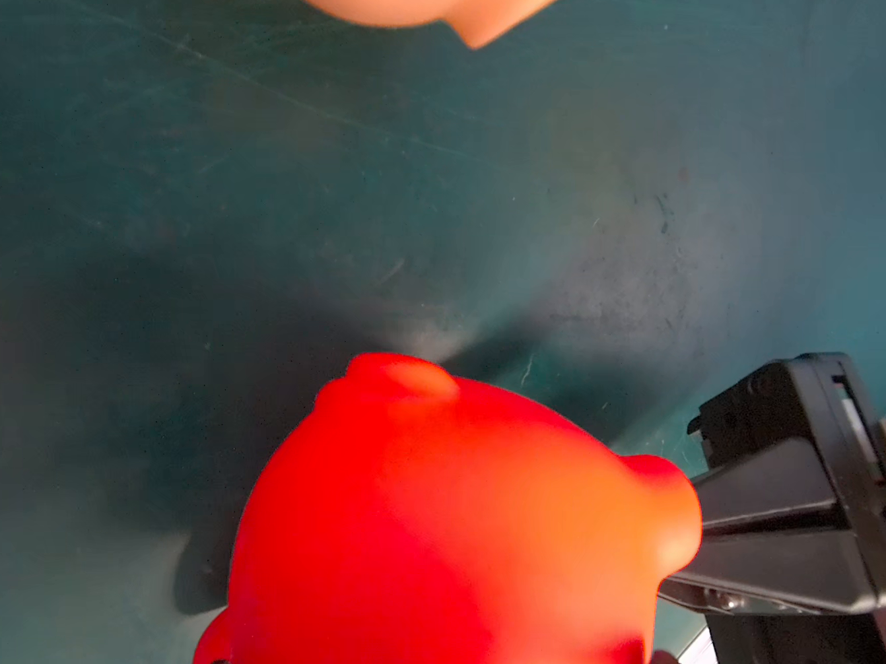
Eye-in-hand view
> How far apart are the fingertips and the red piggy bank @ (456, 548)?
27 millimetres
